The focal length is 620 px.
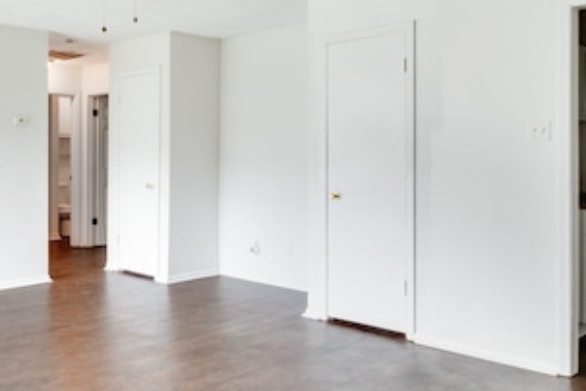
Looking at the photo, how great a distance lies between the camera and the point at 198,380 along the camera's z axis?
343 cm

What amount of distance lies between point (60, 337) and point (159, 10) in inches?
106

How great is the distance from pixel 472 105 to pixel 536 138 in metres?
0.42

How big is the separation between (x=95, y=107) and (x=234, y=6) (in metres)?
3.76

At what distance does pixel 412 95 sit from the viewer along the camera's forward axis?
14.1ft

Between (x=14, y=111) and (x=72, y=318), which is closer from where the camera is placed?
(x=72, y=318)

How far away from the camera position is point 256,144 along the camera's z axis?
610 cm

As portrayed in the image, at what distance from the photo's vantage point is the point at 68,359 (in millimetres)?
3654

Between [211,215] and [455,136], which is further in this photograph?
[211,215]

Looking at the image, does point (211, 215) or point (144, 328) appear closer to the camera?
point (144, 328)

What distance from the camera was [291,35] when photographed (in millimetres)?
5793

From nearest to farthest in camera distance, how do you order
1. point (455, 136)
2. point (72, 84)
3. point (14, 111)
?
point (455, 136)
point (14, 111)
point (72, 84)

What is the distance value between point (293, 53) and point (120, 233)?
258 centimetres

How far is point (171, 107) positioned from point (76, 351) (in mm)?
2814

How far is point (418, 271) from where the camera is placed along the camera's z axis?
4364 millimetres

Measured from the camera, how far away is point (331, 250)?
4778 millimetres

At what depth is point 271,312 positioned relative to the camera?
16.4ft

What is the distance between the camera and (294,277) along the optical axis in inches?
232

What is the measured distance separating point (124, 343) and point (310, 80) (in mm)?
2350

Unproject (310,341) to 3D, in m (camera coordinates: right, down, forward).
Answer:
(0.09, 0.97, 4.27)

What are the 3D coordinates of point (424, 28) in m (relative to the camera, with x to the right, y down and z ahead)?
(0.83, -1.10, 4.24)

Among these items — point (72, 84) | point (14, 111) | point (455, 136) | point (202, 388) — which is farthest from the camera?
point (72, 84)

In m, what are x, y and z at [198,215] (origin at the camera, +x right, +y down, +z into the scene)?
(-0.98, 0.20, 6.23)
